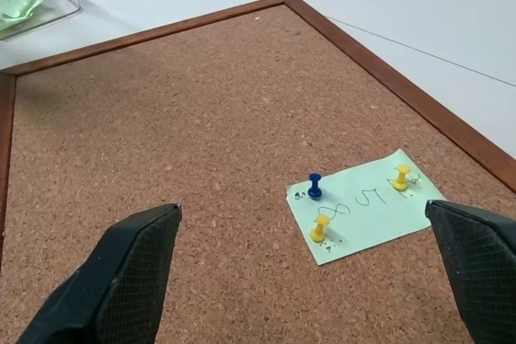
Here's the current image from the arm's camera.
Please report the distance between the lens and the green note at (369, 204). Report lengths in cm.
Approximately 19.2 cm.
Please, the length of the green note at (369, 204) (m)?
Approximately 0.078 m.
